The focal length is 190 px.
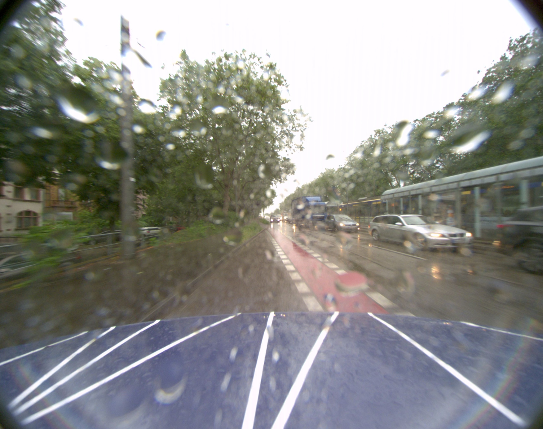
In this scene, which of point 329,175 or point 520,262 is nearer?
point 520,262

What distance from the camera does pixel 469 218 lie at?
8389mm

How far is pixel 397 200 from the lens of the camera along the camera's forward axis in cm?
1411

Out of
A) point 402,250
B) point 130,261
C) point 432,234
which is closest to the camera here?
point 130,261

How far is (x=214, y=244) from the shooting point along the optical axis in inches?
420

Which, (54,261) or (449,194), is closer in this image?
(54,261)

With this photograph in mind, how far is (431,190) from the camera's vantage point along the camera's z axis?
10.0 meters

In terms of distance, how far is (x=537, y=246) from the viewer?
14.0 feet

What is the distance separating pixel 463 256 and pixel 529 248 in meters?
2.36

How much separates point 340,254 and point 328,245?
84.3 inches

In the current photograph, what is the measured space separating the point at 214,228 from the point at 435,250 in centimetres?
1463

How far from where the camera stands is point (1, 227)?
20255 mm

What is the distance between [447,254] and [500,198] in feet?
9.71

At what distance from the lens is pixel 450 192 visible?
10.6m

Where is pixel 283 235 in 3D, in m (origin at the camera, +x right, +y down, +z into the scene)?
(0.84, 1.51, 14.96)

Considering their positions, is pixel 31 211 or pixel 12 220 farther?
pixel 31 211

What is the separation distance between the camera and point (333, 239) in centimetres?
1227

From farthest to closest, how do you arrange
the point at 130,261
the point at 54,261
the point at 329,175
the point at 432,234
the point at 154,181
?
the point at 329,175 → the point at 154,181 → the point at 432,234 → the point at 130,261 → the point at 54,261

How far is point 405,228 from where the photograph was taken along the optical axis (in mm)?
8101

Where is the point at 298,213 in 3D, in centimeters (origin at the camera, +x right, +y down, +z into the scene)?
(357, -43, 2646)

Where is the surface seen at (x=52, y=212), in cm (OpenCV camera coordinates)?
(-2934, -49, 2540)

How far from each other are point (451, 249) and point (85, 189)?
81.5 ft

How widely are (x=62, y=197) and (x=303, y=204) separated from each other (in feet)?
107
